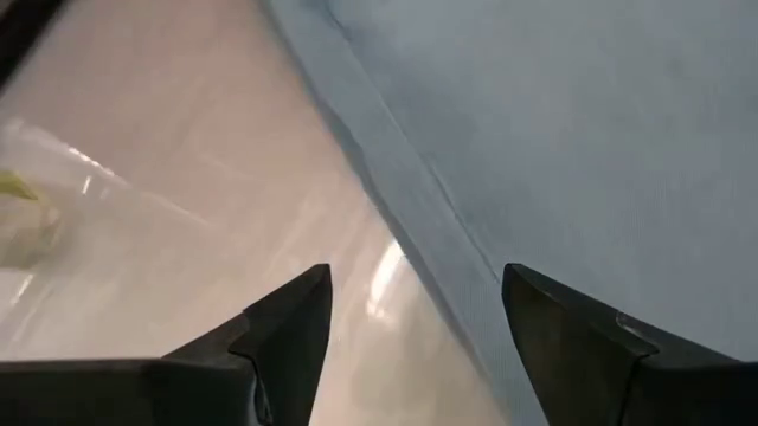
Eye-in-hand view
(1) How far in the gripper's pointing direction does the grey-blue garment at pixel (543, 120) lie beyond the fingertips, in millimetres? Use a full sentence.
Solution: The approach-axis offset between the TCP and the grey-blue garment is 99 millimetres.
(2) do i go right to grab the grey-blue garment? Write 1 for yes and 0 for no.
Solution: 1
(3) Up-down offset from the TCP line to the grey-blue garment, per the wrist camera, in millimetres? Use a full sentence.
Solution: From the hand camera's perspective, the grey-blue garment is offset from the gripper centerline by 36 millimetres up.
